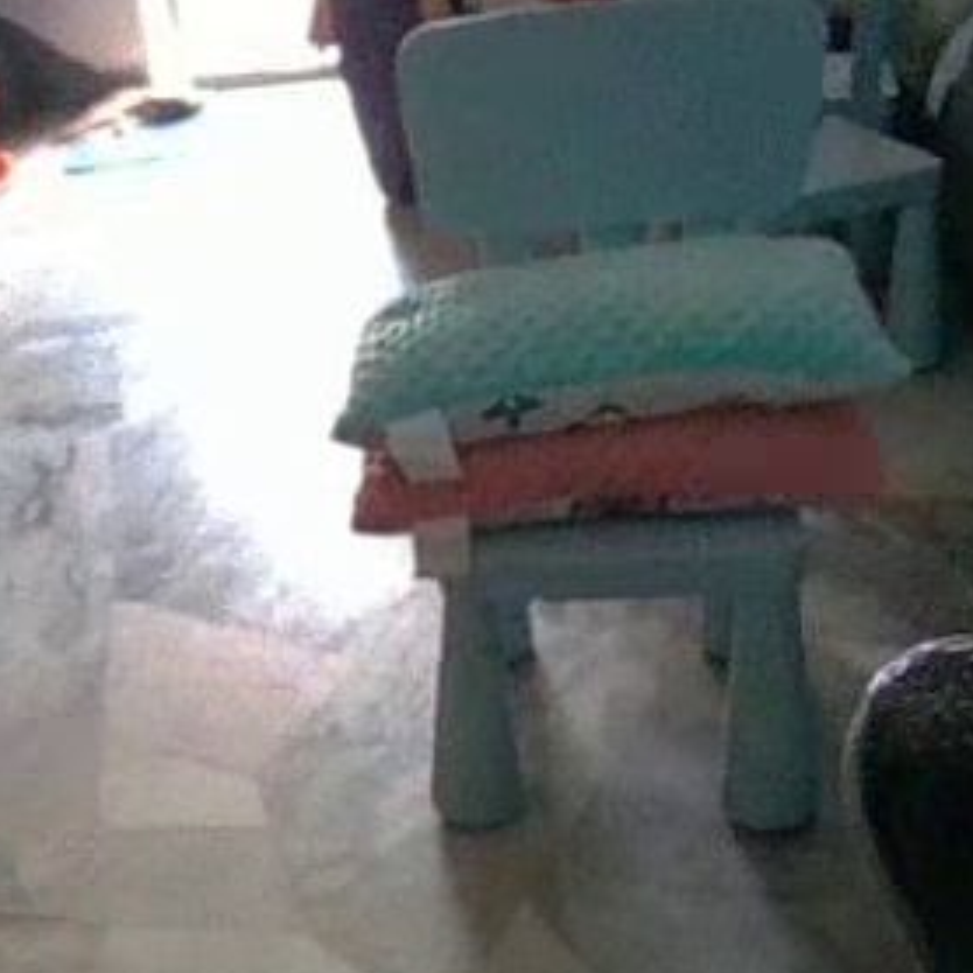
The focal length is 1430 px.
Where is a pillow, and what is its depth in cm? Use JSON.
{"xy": [705, 323], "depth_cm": 110.8}
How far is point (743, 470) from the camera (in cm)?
112.7
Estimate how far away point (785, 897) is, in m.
1.211
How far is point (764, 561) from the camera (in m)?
1.126
